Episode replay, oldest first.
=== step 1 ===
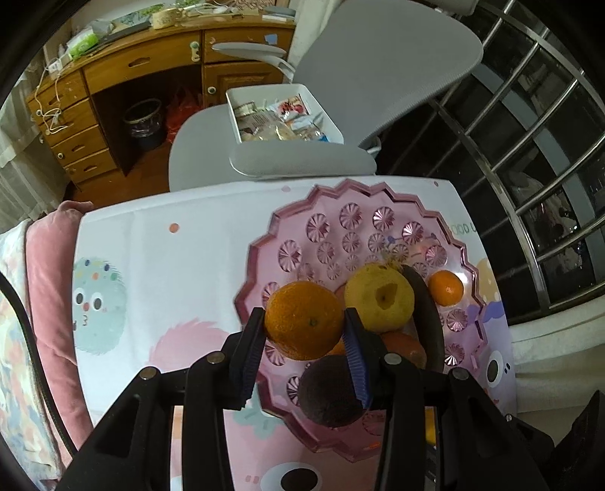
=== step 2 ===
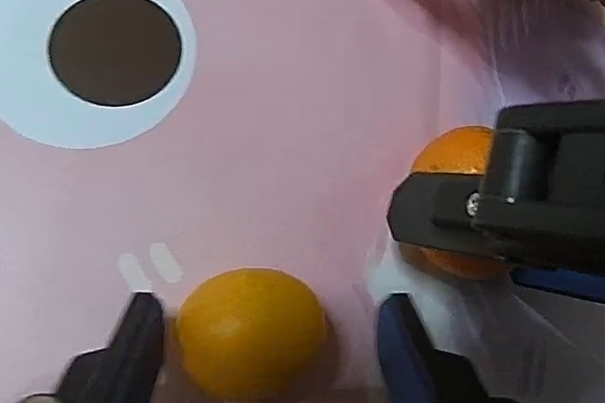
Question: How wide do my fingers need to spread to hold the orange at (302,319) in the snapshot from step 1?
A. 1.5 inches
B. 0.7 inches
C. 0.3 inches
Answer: A.

